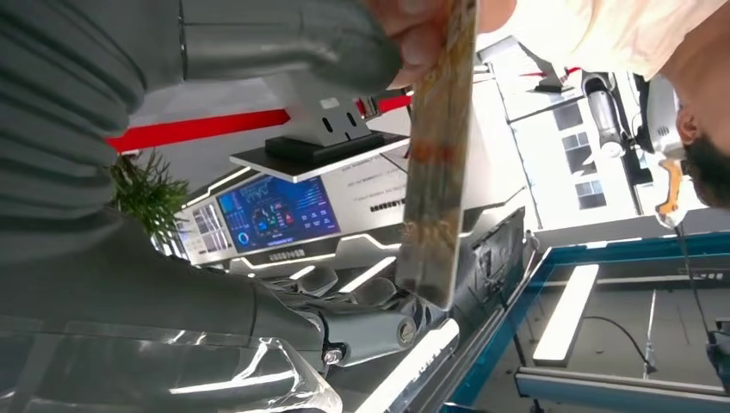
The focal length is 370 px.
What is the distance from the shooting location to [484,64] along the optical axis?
16.798 ft

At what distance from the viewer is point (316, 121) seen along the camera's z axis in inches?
41.90
